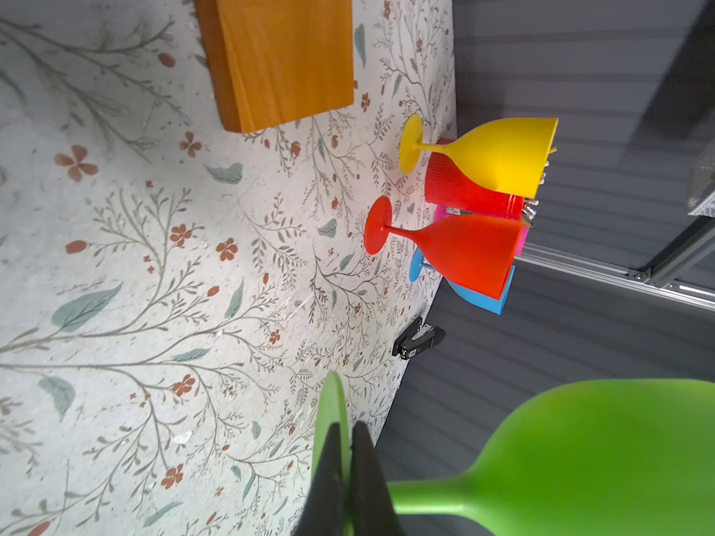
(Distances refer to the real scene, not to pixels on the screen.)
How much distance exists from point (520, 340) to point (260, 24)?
843 mm

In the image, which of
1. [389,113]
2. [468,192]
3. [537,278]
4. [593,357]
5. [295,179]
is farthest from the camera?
[537,278]

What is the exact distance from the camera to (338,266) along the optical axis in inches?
13.88

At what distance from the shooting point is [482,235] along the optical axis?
1.048 ft

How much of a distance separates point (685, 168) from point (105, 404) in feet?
2.597

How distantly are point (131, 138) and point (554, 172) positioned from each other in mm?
716

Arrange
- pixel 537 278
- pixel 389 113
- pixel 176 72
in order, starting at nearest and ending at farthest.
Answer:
1. pixel 176 72
2. pixel 389 113
3. pixel 537 278

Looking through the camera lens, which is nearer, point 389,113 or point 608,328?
point 389,113

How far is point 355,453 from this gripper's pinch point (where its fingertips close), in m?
0.016

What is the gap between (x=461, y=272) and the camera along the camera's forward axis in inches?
13.11

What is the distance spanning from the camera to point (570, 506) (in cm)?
8.6

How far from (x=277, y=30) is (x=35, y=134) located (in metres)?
0.132

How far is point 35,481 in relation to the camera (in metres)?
0.149

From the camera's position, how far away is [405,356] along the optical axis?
0.622m

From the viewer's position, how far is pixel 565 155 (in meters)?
0.587

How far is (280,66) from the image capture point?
18.6 cm

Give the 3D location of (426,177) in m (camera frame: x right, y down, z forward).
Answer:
(0.117, -0.142, 0.515)

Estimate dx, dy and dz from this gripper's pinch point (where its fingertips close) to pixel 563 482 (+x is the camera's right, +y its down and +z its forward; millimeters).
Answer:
(63, 7, -5)

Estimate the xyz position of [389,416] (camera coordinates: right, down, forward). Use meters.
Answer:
(0.083, 0.373, 0.813)

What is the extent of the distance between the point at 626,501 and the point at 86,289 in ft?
0.727

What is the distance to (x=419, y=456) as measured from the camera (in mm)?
753

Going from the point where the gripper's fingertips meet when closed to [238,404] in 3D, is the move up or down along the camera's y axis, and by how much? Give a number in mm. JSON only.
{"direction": "down", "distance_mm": 64}

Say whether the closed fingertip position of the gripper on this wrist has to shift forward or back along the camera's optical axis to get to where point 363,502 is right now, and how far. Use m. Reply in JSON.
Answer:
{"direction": "back", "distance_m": 0.030}

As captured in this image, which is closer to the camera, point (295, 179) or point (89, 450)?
point (89, 450)

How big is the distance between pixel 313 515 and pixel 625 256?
3.069 ft

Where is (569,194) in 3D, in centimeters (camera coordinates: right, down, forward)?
(45.0, -14.7, 65.7)

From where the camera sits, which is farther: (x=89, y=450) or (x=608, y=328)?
(x=608, y=328)
